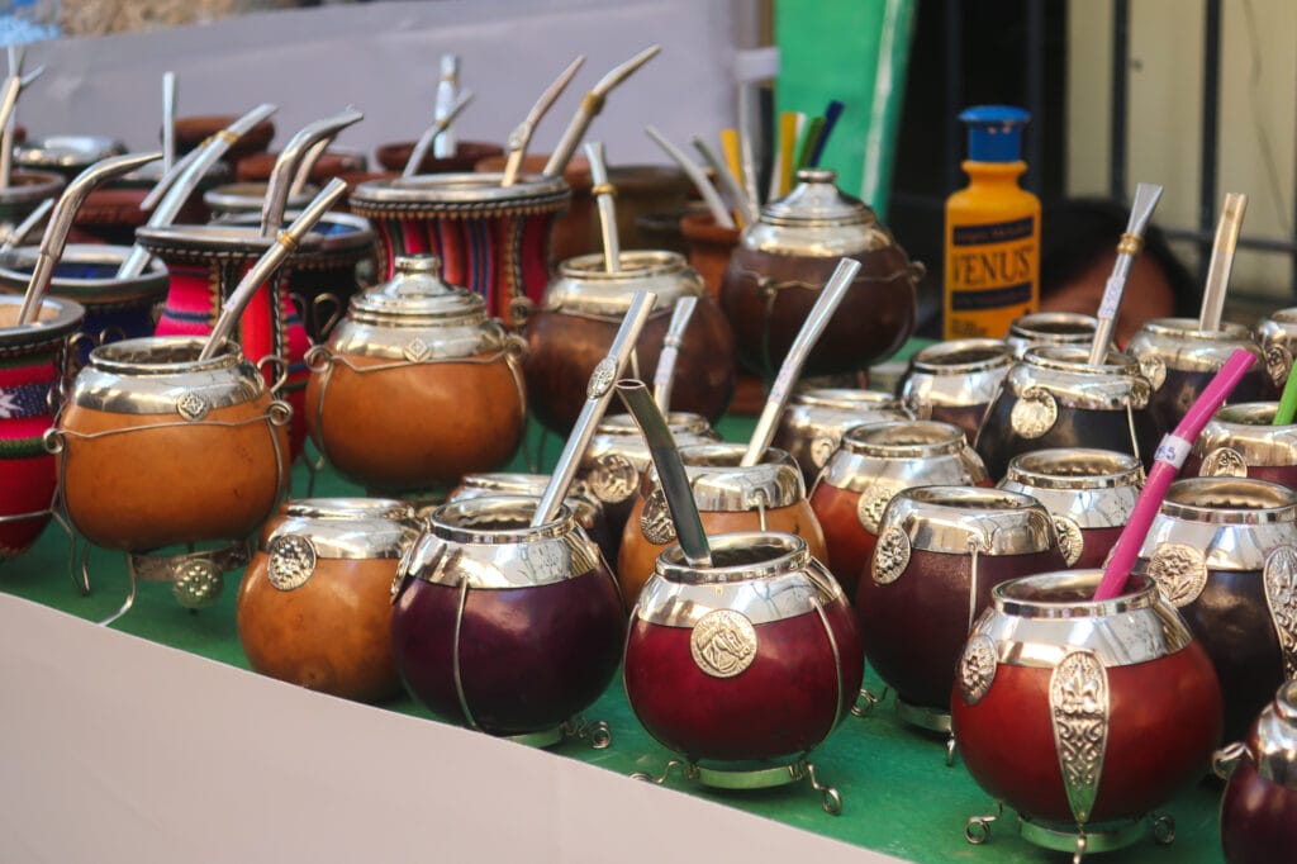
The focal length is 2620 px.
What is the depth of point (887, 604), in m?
0.97
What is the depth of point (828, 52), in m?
1.95
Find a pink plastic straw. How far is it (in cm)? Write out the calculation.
Pixel: (1168, 473)
Edges: (1097, 599), (1240, 347)
Size in pixels = sqrt((1240 - 1097)**2 + (599 - 347)**2) = 290 px
Physical size ~ 9.8 cm
Distance from the camera = focal length * physical size / size in pixels = 2620 * 9.8 / 290 = 88.5 cm
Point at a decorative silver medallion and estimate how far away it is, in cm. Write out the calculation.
Pixel: (1079, 726)
Edges: (1078, 651), (1082, 824)
Size in pixels = sqrt((1082 - 1078)**2 + (824 - 651)**2) = 173 px
Physical size ~ 5.6 cm
Distance from the camera = focal length * physical size / size in pixels = 2620 * 5.6 / 173 = 84.8 cm
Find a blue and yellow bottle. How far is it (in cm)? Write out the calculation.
Pixel: (992, 229)
Edges: (984, 333), (997, 105)
Size in pixels = sqrt((997 - 984)**2 + (333 - 105)**2) = 228 px
Physical size ~ 12.7 cm
Distance from the camera = focal length * physical size / size in pixels = 2620 * 12.7 / 228 = 145.9 cm
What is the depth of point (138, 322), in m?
1.35
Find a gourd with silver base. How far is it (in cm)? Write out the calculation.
Pixel: (170, 457)
Edges: (145, 338), (202, 606)
Size in pixels = sqrt((202 - 145)**2 + (606 - 338)**2) = 274 px
Physical size ~ 11.9 cm
Distance from the camera = focal length * physical size / size in pixels = 2620 * 11.9 / 274 = 113.8 cm
